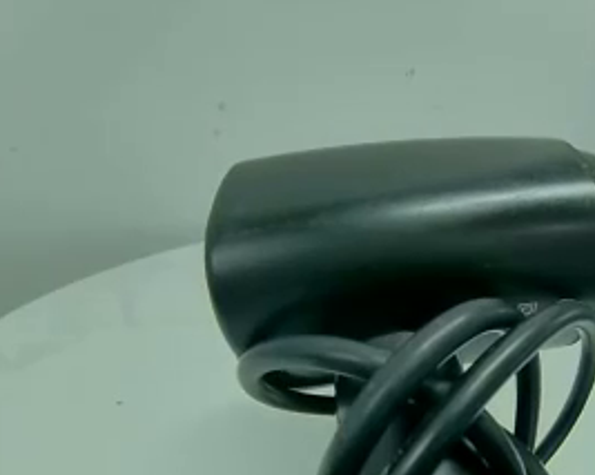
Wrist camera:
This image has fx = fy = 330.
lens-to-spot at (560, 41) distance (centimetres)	49.7
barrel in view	yes
